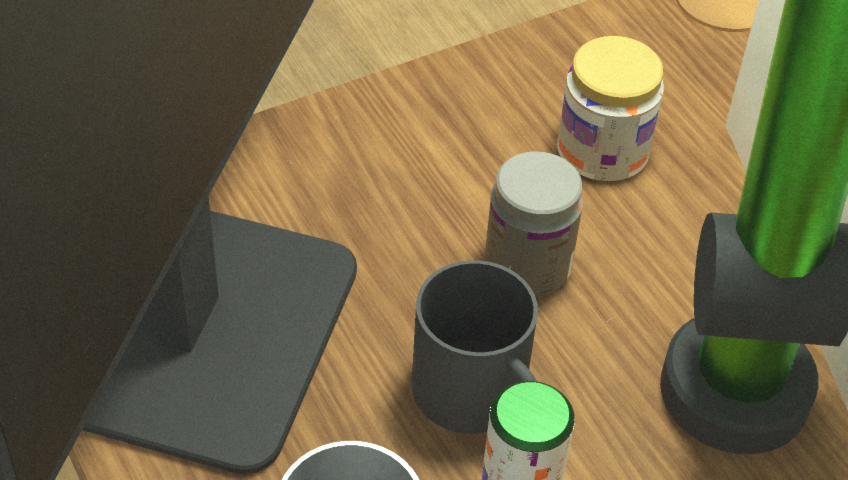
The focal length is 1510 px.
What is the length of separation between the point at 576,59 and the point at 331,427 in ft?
1.172

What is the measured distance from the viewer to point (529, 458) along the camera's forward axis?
3.060ft

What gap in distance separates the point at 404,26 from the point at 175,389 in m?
1.388

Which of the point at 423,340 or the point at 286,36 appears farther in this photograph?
the point at 286,36

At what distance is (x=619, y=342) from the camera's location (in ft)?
3.768

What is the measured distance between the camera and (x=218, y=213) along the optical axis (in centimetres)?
120.5

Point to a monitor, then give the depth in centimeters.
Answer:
(134, 206), 89.7 centimeters

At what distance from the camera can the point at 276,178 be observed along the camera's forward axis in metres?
1.246

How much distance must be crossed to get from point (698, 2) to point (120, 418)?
0.675 meters

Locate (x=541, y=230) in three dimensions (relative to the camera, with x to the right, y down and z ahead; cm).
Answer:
(8.6, -0.7, 111.2)

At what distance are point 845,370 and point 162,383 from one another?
0.500 meters

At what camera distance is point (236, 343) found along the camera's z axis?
112.1 centimetres

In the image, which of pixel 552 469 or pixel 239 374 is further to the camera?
pixel 239 374

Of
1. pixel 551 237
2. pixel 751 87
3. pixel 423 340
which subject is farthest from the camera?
pixel 751 87

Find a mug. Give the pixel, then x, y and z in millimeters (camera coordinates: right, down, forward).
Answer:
(470, 323), at (35, 62, 1124)

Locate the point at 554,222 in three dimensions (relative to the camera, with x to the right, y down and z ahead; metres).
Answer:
(0.096, -0.013, 1.110)

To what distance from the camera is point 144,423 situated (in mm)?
1072

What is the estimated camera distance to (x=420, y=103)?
4.303 feet

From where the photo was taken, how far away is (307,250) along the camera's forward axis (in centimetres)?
118.3
